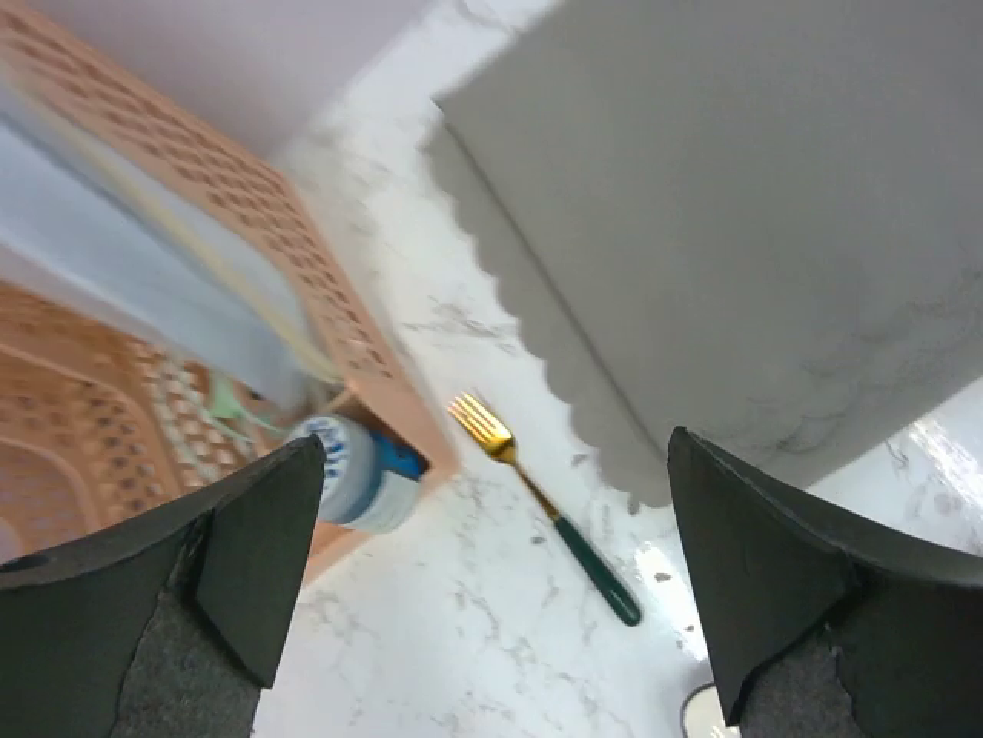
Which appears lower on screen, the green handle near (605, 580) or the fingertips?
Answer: the green handle near (605, 580)
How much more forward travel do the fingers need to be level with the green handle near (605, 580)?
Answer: 6.2cm
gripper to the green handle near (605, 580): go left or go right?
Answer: right
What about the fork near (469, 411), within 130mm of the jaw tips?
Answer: nope
